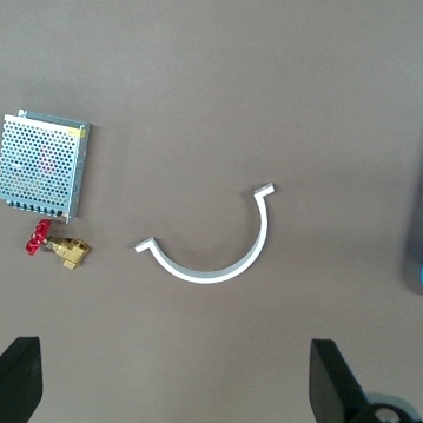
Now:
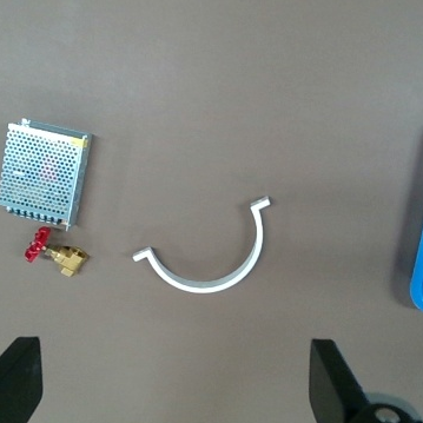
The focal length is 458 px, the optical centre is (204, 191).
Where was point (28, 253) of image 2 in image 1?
[29, 247]
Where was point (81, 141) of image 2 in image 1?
[79, 131]
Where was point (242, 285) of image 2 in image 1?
[247, 275]
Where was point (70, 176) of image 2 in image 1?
[68, 167]
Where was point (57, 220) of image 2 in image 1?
[57, 212]
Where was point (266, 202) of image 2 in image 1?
[270, 188]
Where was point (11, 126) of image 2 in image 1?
[7, 118]
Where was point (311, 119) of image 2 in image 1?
[315, 102]
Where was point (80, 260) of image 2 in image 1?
[82, 253]
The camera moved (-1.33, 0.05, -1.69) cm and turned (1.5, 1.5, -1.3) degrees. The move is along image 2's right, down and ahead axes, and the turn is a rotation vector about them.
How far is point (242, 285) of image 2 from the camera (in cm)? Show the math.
Same point in image 1: (247, 275)
Lens distortion: small
Corrected for the turn = (247, 275) rotated by (-1.5, -1.5, 1.3) degrees = (233, 288)
Parallax in x = 233 − 242 = -9 px, too small to triangulate
Depth by eye ≈ 64.0 cm
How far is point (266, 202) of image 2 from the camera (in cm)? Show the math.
Same point in image 1: (270, 188)
Lens distortion: small
Corrected for the turn = (270, 188) rotated by (-1.5, -1.5, 1.3) degrees = (258, 201)
Parallax in x = 258 − 266 = -8 px, too small to triangulate
Depth by eye ≈ 60.0 cm
